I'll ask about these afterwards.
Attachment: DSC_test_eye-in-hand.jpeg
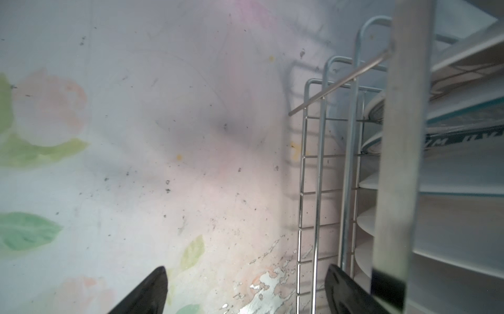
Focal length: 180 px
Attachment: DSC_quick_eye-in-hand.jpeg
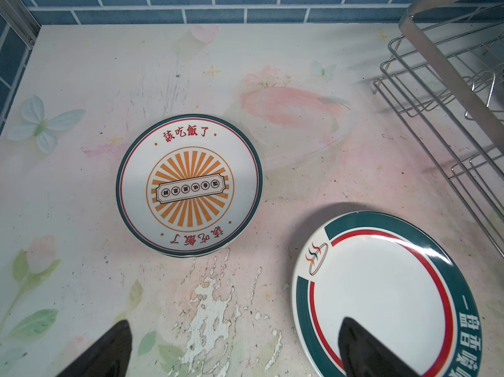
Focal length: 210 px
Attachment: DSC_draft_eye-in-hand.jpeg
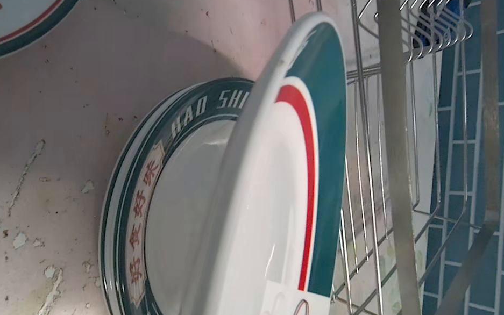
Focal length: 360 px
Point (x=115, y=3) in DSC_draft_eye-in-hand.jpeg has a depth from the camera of 22.1 centimetres.
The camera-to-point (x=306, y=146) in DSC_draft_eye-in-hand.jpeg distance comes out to 19.6 centimetres.
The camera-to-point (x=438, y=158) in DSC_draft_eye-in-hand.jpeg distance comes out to 76.7 centimetres.
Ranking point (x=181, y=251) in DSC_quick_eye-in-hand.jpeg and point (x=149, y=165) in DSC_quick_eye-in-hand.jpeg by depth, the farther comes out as point (x=149, y=165) in DSC_quick_eye-in-hand.jpeg.
